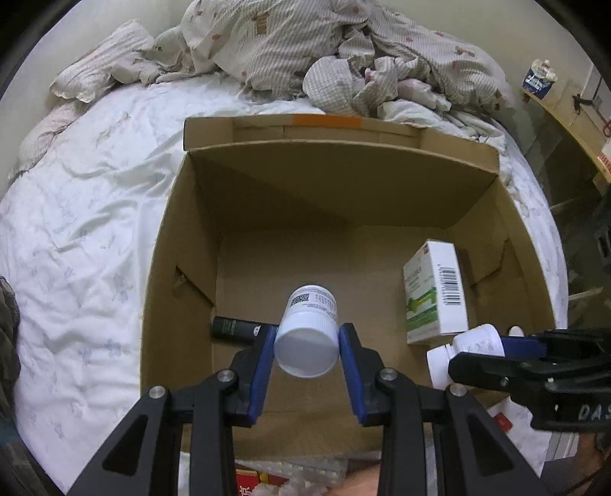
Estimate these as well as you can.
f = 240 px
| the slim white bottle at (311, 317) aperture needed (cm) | 3.1 |
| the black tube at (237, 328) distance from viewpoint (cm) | 18.3 |
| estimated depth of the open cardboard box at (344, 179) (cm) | 18.1 |
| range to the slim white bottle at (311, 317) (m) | 0.117 |
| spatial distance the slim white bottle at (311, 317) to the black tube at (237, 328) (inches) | 3.6 |
